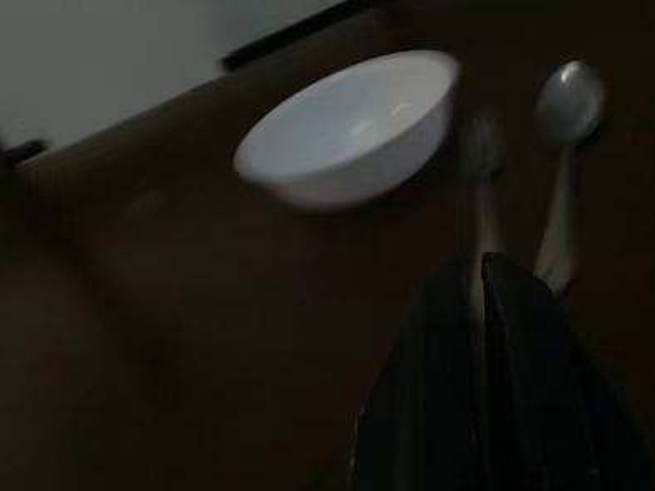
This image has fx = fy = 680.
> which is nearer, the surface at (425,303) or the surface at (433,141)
The surface at (425,303)
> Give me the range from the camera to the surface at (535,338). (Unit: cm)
Around 8.0cm
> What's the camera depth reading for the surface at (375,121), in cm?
Around 49.6cm
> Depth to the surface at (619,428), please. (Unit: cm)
Around 7.1cm
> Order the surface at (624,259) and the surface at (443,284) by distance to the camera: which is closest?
The surface at (443,284)
